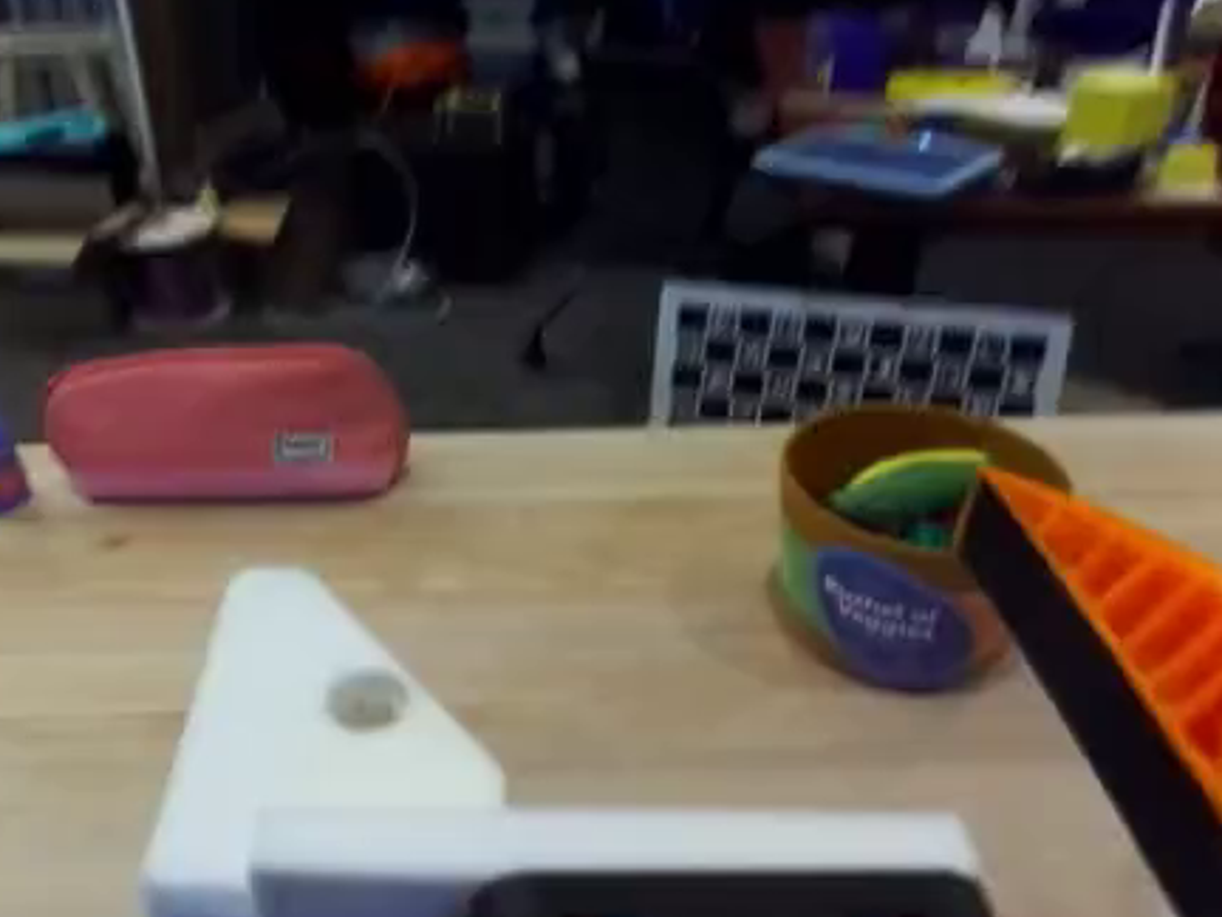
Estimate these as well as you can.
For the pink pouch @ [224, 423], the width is 10.1 cm.
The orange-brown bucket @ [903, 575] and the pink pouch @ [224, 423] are 41.7 cm apart.
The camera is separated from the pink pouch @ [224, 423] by 66.7 cm.
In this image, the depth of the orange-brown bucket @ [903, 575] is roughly 47.4 cm.
